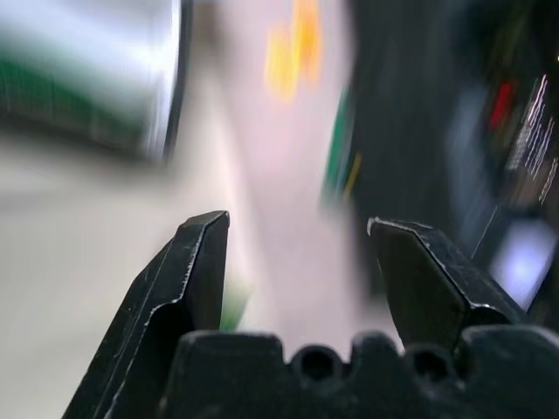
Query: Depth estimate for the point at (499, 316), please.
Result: 0.062 m
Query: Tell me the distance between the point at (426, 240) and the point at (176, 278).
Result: 0.055 m
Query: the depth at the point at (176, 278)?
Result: 0.067 m
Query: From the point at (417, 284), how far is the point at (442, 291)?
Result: 0.010 m
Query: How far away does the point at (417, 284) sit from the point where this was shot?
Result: 0.078 m
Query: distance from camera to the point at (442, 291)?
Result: 0.068 m
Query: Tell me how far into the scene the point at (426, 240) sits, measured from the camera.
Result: 0.079 m
